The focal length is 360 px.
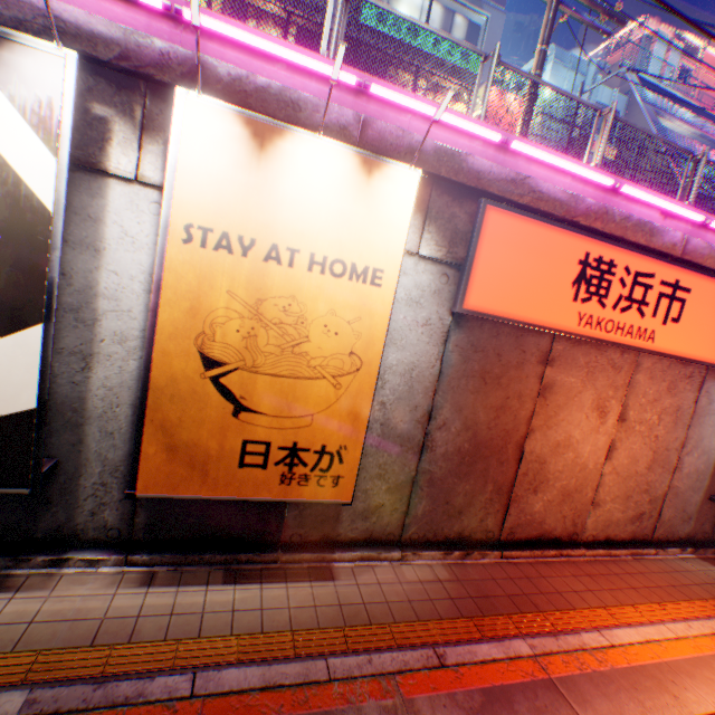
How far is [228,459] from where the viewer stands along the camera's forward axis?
4.32 metres

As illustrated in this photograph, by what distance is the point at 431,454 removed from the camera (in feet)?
19.3

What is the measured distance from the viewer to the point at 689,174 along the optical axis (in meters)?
7.38

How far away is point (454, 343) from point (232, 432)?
137 inches

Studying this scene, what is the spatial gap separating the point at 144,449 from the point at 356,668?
343cm

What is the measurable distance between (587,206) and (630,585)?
6713 millimetres

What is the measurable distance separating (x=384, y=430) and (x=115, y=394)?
12.1ft

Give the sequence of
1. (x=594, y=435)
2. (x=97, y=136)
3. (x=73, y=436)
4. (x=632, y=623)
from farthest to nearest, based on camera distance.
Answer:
(x=594, y=435), (x=632, y=623), (x=73, y=436), (x=97, y=136)

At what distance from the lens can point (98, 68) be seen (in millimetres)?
3830

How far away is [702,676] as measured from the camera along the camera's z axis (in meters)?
4.84

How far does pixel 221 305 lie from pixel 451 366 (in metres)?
3.55

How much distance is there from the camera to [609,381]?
6.66 meters

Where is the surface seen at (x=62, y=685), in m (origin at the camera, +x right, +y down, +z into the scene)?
(-2.73, 3.03, 3.31)

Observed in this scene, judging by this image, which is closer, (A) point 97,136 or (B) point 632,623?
(A) point 97,136

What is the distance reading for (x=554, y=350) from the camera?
6.18 m

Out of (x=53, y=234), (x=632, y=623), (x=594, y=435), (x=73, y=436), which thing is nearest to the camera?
(x=53, y=234)

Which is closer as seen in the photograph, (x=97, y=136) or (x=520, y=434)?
(x=97, y=136)

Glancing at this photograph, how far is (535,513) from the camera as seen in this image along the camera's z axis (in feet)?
22.2

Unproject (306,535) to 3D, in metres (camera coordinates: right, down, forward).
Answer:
(-0.79, 2.76, 5.54)

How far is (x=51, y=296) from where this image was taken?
358cm

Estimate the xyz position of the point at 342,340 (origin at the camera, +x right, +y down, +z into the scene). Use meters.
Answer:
(-0.19, -0.21, 4.44)

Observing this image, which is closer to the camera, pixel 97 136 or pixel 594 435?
pixel 97 136

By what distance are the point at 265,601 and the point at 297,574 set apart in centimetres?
65
